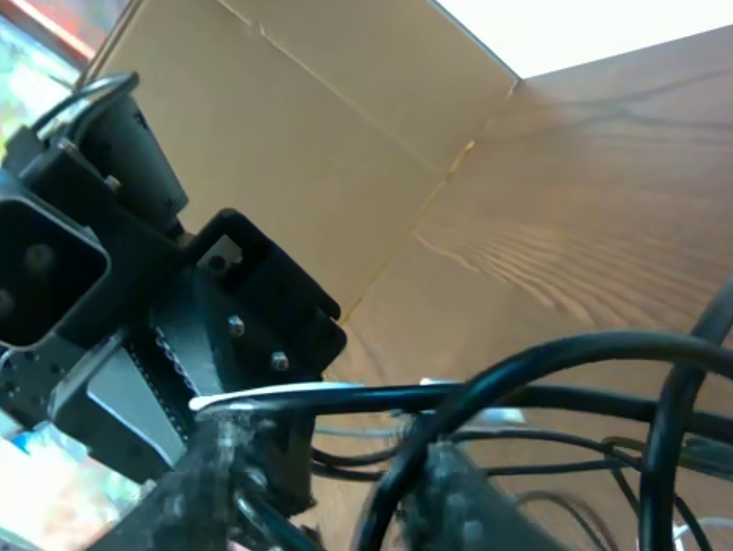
Which is closer to where the photo was taken from, the surface at (415, 327) or the surface at (357, 341)?
=> the surface at (415, 327)
Which is closer to where the photo was taken from, the surface at (2, 278) or the surface at (577, 261)?
=> the surface at (2, 278)
Which is closer to where the photo was taken from, the surface at (680, 146) or the surface at (316, 239)?
=> the surface at (680, 146)
Distance of the surface at (394, 104) from the lens?
=> approximately 90.5 cm
The surface at (577, 261) is how far from the surface at (415, 327)?
=> approximately 25.4 cm
